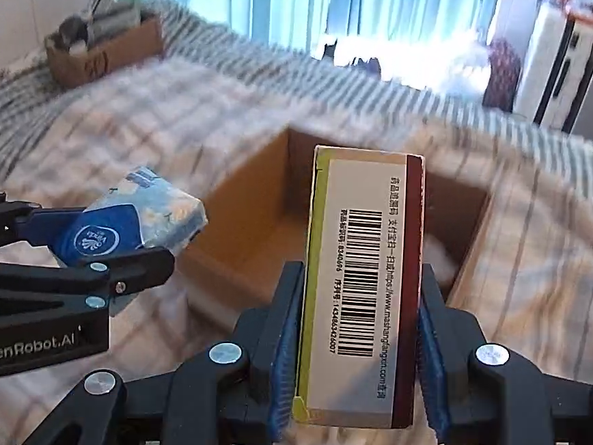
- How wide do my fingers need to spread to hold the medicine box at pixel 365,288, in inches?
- 1.0 in
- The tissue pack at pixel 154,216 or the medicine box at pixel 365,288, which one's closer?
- the medicine box
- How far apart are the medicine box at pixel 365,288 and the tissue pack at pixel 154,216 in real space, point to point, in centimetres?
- 13.1 cm
